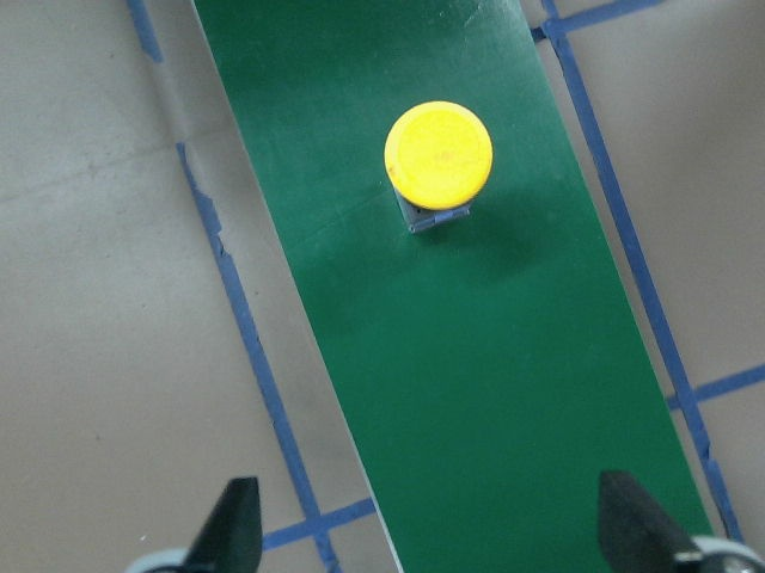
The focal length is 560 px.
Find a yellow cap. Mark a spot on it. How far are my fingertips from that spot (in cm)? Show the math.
Where the fingertips would meet: at (425, 486), depth ≈ 16.0 cm
Yellow cap: at (439, 143), depth ≈ 21.8 cm
Ahead = object depth − fingertip depth = 21.8 − 16.0 = 5.8 cm
Right of the fingertips ≈ 1.0 cm
Down from the fingertips ≈ -11.4 cm
Distance = √(ahead² + right² + down²) = √(5.8² + 1.0² + (-11.4)²) = 12.8 cm
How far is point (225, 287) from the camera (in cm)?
34.3
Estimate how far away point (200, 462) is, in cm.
34.2
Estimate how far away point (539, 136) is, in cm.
26.9
